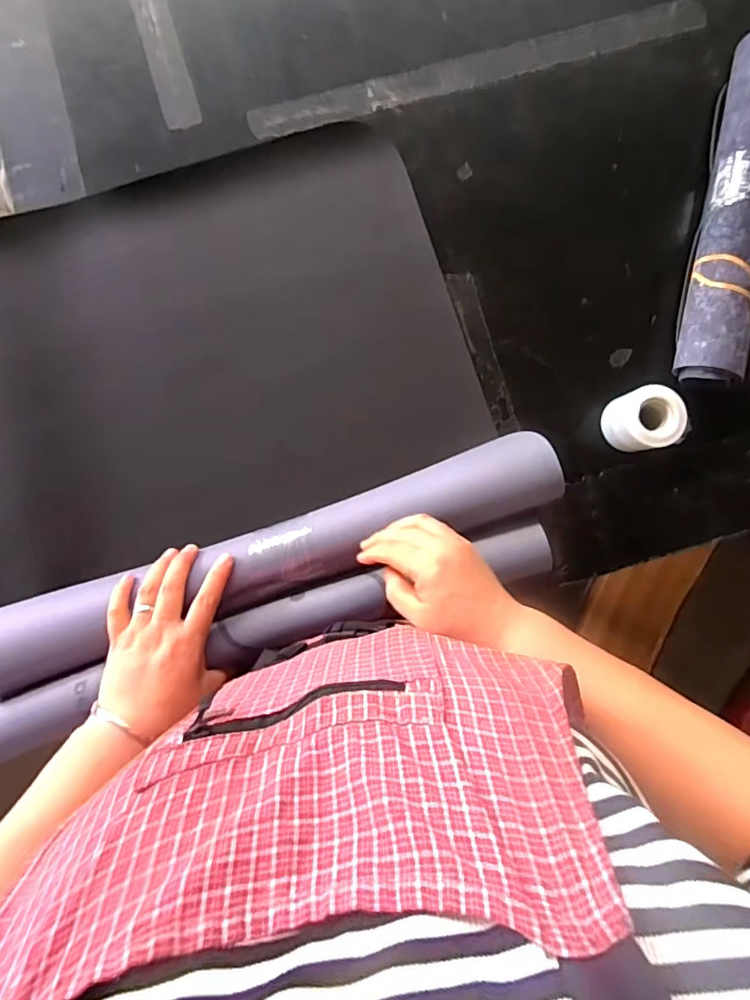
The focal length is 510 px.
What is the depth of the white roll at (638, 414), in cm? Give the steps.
Edge pixels: (600, 418), (688, 418)
True size ≈ 9.4 cm
Size in the image = 688 - 600 = 88 px
Distance = focal length × true size / size in the image = 510 × 9.4 / 88 = 54.5 cm
